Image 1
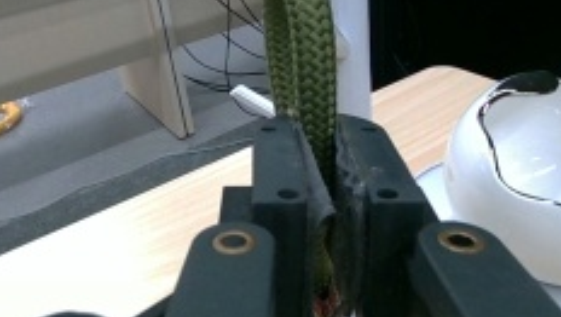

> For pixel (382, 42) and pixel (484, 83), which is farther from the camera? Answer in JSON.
{"answer": "pixel (382, 42)"}
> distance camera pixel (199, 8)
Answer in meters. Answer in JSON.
{"answer_m": 1.67}
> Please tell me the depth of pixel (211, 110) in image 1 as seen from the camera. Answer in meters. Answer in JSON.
{"answer_m": 2.03}
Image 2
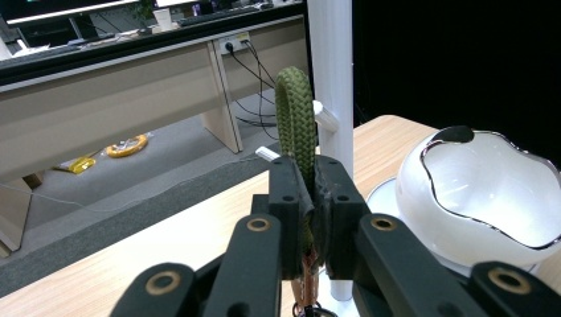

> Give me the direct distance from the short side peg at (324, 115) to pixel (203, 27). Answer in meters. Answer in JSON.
{"answer_m": 0.94}
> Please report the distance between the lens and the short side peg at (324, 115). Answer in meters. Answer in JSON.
{"answer_m": 0.15}
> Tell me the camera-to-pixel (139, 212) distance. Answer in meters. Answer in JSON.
{"answer_m": 1.45}
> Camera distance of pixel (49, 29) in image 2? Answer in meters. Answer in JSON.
{"answer_m": 1.94}
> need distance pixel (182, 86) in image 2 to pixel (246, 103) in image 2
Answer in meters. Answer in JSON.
{"answer_m": 0.69}
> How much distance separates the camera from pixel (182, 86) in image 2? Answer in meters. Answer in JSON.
{"answer_m": 1.47}
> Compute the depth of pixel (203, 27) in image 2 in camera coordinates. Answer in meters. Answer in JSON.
{"answer_m": 0.95}
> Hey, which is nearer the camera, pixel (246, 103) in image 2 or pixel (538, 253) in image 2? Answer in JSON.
{"answer": "pixel (538, 253) in image 2"}
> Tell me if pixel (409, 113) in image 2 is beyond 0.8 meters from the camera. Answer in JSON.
{"answer": true}
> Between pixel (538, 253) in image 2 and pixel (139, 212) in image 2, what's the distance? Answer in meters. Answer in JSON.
{"answer_m": 1.55}
